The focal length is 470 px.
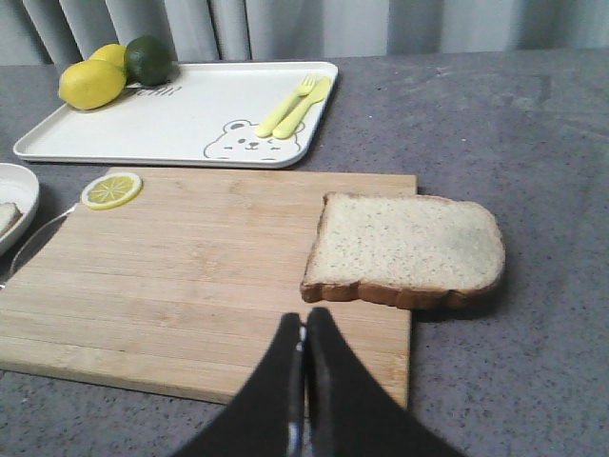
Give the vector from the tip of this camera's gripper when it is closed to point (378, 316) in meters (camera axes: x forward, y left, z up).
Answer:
(0.202, -0.049, -0.035)

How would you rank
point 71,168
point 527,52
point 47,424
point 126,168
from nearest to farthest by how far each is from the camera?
point 47,424, point 126,168, point 71,168, point 527,52

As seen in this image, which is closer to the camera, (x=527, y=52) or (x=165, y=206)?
(x=165, y=206)

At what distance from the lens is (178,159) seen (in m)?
0.52

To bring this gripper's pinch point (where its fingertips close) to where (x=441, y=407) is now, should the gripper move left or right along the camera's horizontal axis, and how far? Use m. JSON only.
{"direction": "right", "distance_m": 0.080}

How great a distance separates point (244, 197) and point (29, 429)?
0.24m

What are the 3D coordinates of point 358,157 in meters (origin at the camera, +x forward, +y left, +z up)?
(0.504, -0.061, 0.065)

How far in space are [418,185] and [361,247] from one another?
0.452ft

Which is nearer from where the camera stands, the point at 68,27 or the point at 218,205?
the point at 218,205

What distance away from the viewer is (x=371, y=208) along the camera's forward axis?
1.241 ft

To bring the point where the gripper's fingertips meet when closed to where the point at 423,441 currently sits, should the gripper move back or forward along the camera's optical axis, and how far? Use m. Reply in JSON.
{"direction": "back", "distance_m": 0.054}

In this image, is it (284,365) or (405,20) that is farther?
(405,20)

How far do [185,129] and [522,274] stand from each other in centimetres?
42.5

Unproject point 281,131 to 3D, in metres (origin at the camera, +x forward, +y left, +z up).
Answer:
(0.546, 0.024, 0.100)

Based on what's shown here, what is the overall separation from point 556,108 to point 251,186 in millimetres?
357

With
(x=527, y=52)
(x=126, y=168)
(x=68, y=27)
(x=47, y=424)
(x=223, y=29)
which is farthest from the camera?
(x=68, y=27)

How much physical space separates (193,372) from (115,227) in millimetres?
185

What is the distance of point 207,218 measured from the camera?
42.4 cm

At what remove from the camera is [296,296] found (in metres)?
0.34

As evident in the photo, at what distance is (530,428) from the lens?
266mm

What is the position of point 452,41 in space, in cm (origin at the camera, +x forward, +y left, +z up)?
(70.9, -22.6, 26.4)

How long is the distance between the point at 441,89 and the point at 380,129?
0.12 meters

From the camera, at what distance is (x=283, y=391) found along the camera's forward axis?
3.06 inches

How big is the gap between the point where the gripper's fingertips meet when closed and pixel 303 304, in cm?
22.0

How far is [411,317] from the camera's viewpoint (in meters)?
0.32

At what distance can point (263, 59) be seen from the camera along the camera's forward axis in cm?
76.5

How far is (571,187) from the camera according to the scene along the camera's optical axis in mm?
424
